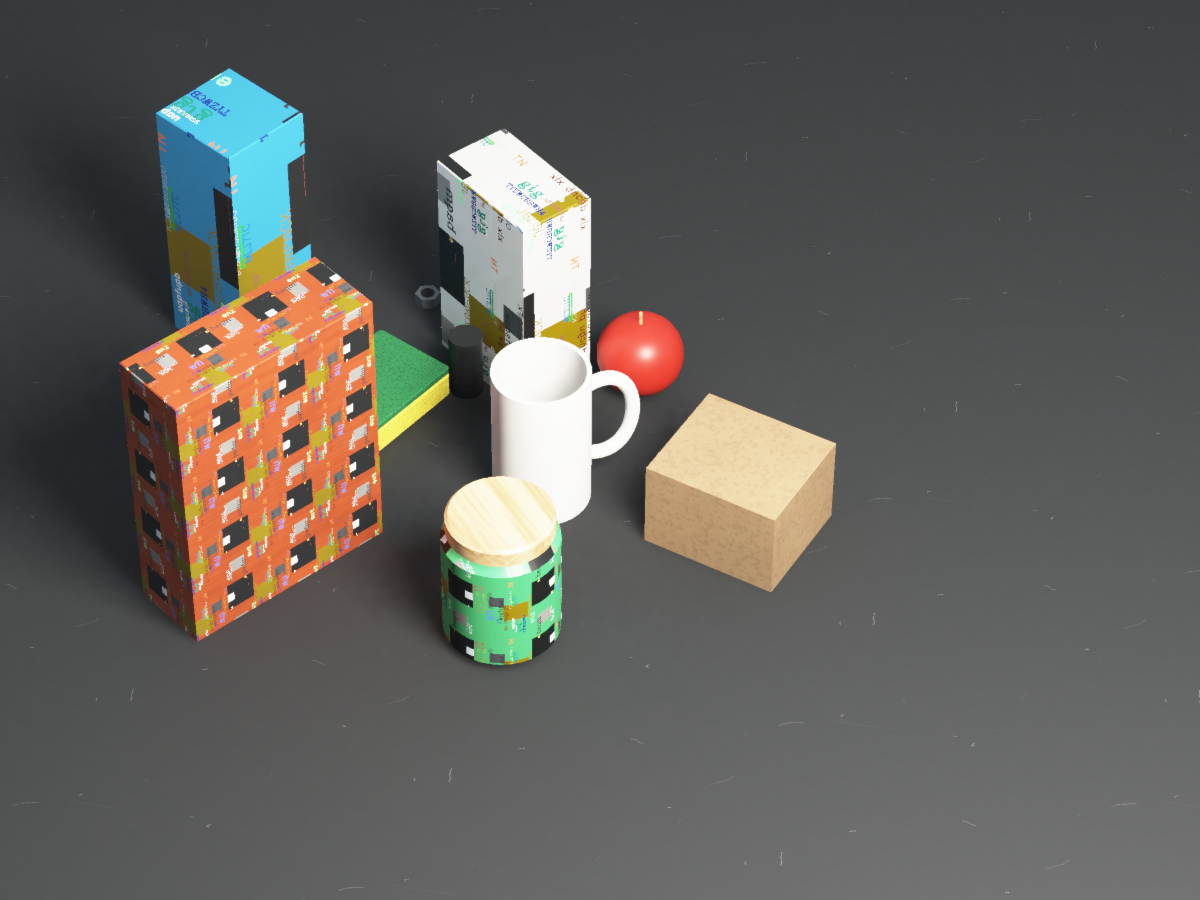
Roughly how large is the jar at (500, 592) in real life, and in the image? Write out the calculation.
True size ≈ 12.4 cm
Edges: (500, 477), (500, 664)
Size in the image = 664 − 477 = 187 px
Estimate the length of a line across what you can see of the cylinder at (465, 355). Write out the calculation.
True size ≈ 5.5 cm
Edges: (465, 324), (465, 398)
Size in the image = 398 − 324 = 74 px
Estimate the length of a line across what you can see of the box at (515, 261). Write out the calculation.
True size ≈ 14.3 cm
Edges: (512, 135), (518, 340)
Size in the image = √((518 − 512)² + (340 − 135)²) = 205 px
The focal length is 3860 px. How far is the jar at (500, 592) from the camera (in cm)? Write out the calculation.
Depth = focal length × true size ÷ size in the image = 3860 × 12.4 ÷ 187 = 256.0 cm
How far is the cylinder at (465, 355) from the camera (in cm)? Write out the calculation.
Depth = focal length × true size ÷ size in the image = 3860 × 5.5 ÷ 74 = 286.9 cm
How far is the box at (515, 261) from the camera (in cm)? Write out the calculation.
Depth = focal length × true size ÷ size in the image = 3860 × 14.3 ÷ 205 = 269.3 cm
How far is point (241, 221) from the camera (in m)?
2.675
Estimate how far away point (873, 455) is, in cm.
270.9
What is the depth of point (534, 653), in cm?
255.4
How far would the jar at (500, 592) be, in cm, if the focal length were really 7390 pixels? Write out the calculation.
Depth = focal length × true size ÷ size in the image = 7390 × 12.4 ÷ 187 = 490.0 cm
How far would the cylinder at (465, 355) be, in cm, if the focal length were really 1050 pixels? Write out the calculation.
Depth = focal length × true size ÷ size in the image = 1050 × 5.5 ÷ 74 = 78.0 cm
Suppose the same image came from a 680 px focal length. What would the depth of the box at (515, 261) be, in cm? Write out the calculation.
Depth = focal length × true size ÷ size in the image = 680 × 14.3 ÷ 205 = 47.4 cm
